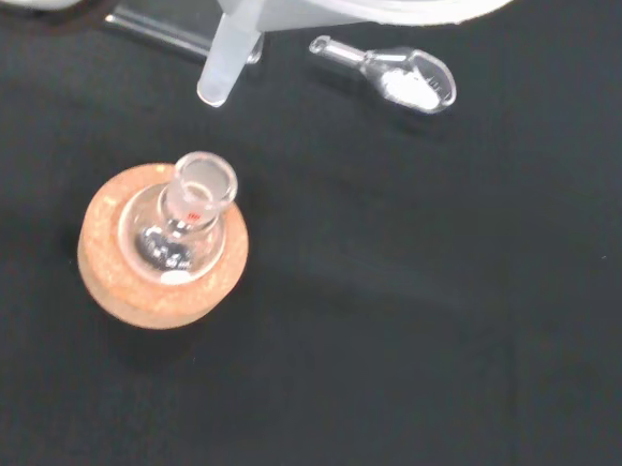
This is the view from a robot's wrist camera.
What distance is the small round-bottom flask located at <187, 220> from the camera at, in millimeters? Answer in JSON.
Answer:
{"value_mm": 284}
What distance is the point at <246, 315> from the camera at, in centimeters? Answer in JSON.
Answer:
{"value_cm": 35}
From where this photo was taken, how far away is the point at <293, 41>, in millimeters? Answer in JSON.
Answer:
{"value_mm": 429}
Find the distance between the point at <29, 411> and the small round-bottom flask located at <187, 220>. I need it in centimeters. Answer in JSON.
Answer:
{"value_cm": 11}
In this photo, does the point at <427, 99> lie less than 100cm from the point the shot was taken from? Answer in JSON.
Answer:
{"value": true}
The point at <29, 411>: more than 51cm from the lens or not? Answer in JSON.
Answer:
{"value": false}
